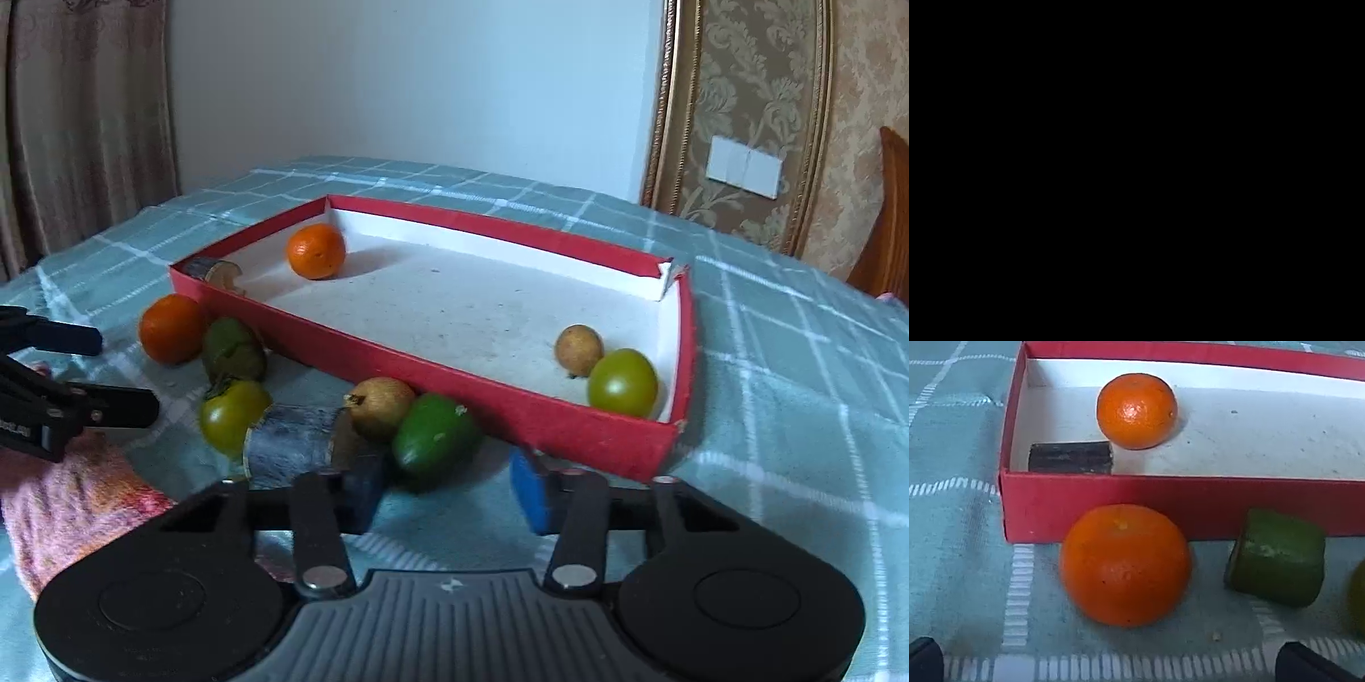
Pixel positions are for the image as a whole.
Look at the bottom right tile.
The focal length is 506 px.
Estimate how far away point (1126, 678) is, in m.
0.152
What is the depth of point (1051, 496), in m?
0.187
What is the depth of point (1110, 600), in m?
0.158
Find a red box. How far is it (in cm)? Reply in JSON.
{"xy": [1260, 497], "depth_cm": 19.5}
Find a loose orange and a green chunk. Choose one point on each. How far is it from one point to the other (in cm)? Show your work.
Loose orange: pixel (1124, 564), depth ≈ 15.6 cm
Green chunk: pixel (1274, 555), depth ≈ 17.0 cm
Gap in the image plane ≈ 5.3 cm
Depth gap = 17.0 − 15.6 = 1.4 cm
Distance = √(gap in the image plane² + depth gap²) = √(5.3² + 1.4²) = 5.5 cm
